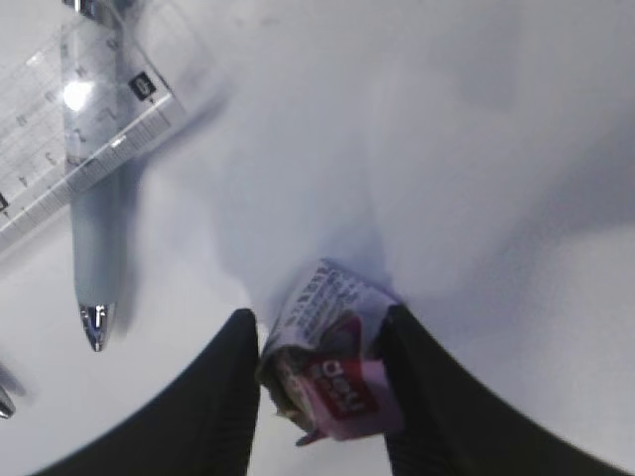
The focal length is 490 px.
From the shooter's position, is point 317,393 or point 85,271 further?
point 85,271

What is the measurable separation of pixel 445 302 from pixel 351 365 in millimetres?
40

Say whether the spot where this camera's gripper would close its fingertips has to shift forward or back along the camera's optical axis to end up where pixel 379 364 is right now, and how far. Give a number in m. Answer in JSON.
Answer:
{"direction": "back", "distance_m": 0.026}

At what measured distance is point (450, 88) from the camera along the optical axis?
0.108m

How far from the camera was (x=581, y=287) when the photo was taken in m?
0.117

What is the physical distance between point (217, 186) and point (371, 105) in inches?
1.70

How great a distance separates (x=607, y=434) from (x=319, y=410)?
8.1 cm

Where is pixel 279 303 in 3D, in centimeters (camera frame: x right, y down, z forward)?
(-1.1, 2.3, 13.1)

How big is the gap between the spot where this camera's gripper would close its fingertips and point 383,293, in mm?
19

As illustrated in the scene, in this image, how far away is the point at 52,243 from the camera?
13.5cm

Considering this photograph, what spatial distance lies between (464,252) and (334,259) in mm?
32

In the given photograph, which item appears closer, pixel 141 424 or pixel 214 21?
pixel 141 424

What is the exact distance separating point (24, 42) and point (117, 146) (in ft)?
0.115

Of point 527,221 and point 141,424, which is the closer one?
point 141,424

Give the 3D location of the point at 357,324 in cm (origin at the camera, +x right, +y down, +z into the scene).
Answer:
(0.8, 2.2, 10.2)

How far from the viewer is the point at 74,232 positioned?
12.3cm

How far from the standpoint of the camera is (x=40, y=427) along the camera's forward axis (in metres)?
0.157

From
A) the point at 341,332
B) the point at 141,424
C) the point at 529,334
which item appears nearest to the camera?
the point at 141,424

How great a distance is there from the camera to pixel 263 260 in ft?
0.418

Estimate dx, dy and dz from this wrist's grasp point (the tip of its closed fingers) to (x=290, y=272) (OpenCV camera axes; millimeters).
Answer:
(-6, -12, 6)

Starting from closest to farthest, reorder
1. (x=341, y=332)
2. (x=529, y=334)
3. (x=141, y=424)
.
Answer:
(x=141, y=424) < (x=341, y=332) < (x=529, y=334)

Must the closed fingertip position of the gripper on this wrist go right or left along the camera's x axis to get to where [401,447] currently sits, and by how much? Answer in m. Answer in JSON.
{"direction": "right", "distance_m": 0.017}

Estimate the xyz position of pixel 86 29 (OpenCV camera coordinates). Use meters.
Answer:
(-0.050, -0.041, 0.105)

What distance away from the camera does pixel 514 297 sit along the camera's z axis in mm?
121

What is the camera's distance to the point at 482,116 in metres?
0.109

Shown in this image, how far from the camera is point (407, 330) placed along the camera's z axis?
0.334 ft

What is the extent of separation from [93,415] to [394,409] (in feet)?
0.345
